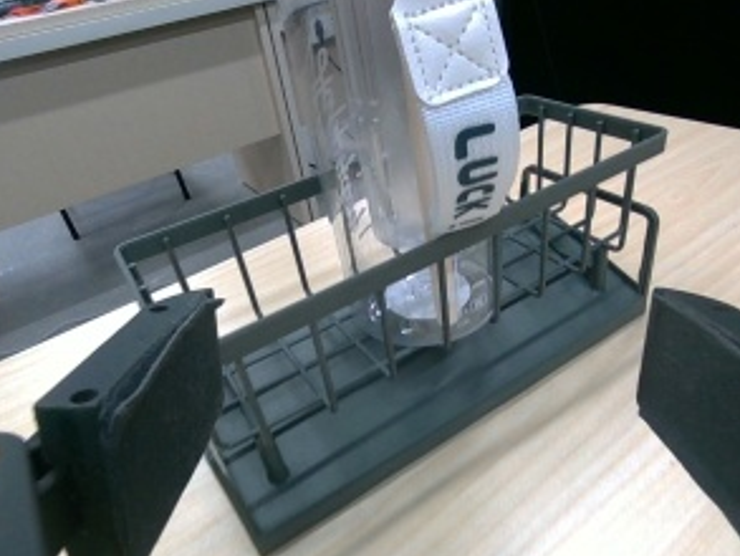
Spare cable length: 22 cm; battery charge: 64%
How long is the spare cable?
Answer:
22 cm
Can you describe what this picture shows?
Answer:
A clear bottle with a white strap stands in a dark wire rack on a light wooden table, with two dark gripper fingers at the sides of the view.
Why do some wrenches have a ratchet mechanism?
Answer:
A ratchet lets you keep turning a fastener without lifting the wrench off and repositioning it after each stroke.
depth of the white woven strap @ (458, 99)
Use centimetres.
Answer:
14 cm.
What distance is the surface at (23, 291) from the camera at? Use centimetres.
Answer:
172 cm.
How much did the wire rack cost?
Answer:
I can't tell the rack's price from a photo.
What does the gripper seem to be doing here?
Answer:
Picking up or placing a bottle
